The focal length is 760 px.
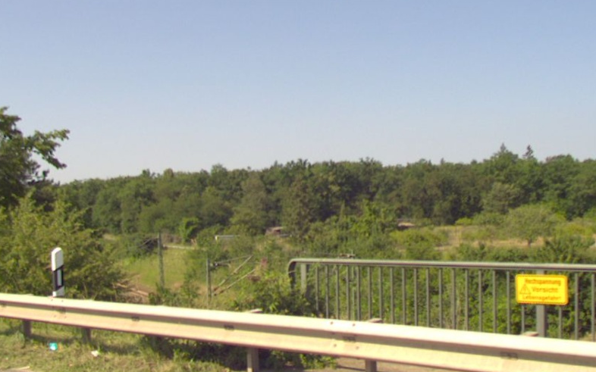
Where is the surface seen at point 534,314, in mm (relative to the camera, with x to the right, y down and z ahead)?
(16010, 8520, 52063)

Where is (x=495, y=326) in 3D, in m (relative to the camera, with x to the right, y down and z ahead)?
(1.67, 1.16, 6.47)

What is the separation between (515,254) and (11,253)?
4599cm

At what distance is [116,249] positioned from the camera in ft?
58.3

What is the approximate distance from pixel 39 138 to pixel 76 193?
30.2 metres

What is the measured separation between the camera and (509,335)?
529cm

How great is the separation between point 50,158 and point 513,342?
73.1 ft

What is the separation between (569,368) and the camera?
48.5 metres

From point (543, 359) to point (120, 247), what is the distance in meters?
39.6

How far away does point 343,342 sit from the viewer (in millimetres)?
67587

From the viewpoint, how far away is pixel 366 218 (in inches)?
3081

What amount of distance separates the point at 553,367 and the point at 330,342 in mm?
24055

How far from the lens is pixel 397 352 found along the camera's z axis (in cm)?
6096

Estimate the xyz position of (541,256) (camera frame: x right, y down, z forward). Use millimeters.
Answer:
(17229, 4977, 54738)

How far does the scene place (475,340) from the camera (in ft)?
17.5

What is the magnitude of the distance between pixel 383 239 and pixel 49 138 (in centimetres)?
5216

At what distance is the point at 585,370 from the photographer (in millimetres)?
47638

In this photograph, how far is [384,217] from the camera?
77.3m
